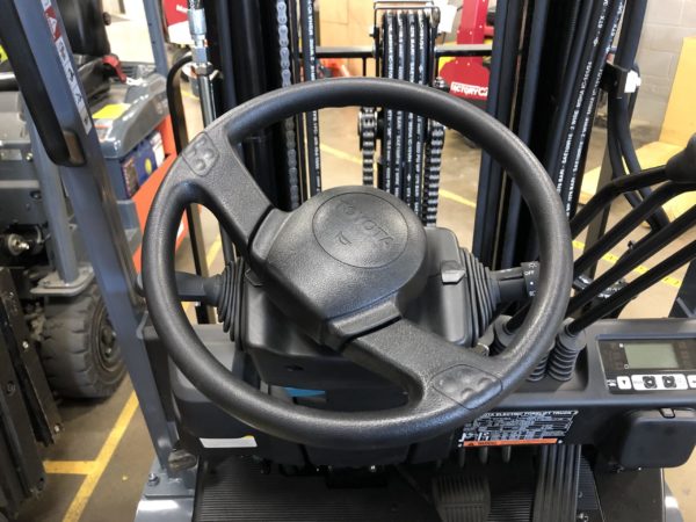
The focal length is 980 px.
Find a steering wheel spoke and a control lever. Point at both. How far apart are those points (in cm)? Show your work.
Steering wheel spoke: pixel (427, 365), depth ≈ 68.2 cm
Control lever: pixel (193, 288), depth ≈ 79.1 cm
Gap across the image ≈ 18.8 cm
Depth gap = 79.1 - 68.2 = 10.9 cm
Distance = √(gap across the image² + depth gap²) = √(18.8² + 10.9²) = 21.7 cm
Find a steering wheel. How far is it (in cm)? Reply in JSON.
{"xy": [352, 273], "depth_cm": 72.0}
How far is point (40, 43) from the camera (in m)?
0.86
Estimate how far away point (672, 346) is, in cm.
92.2
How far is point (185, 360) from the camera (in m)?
0.68
